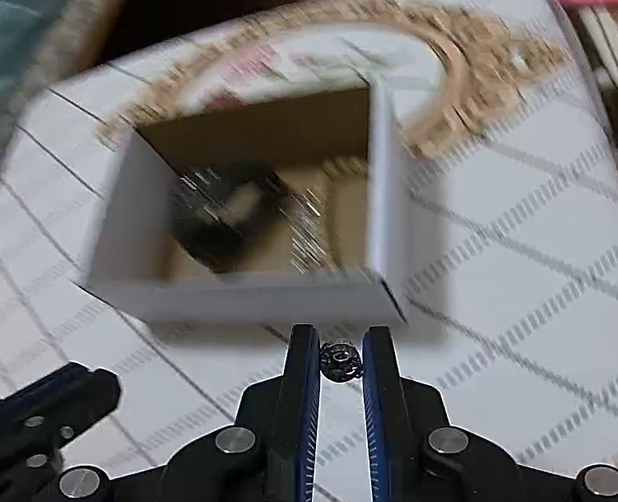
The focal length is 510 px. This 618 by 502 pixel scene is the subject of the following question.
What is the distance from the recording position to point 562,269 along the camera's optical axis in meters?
0.26

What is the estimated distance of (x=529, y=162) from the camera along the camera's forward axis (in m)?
0.29

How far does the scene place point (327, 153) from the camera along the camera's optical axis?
0.33 metres

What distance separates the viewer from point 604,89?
59.3 cm

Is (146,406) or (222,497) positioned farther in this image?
(146,406)

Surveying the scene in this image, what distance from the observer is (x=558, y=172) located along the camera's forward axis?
0.28 metres

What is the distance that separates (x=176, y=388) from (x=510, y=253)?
0.22m

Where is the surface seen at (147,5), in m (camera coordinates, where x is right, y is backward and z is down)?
(-0.526, -1.423, -0.768)

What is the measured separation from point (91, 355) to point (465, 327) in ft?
0.83

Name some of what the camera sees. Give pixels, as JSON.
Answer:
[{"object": "small sparkly ring", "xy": [341, 362]}]

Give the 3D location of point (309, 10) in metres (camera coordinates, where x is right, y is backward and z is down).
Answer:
(-0.001, -0.425, -0.218)

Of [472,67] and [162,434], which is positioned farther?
[472,67]

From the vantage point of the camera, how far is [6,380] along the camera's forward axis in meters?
0.36

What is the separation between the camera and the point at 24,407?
0.510 ft

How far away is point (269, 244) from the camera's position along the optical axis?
326 mm

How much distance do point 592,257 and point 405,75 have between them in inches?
7.49

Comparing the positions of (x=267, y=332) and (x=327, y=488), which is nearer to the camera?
(x=327, y=488)

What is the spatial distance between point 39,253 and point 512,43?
1.402 feet
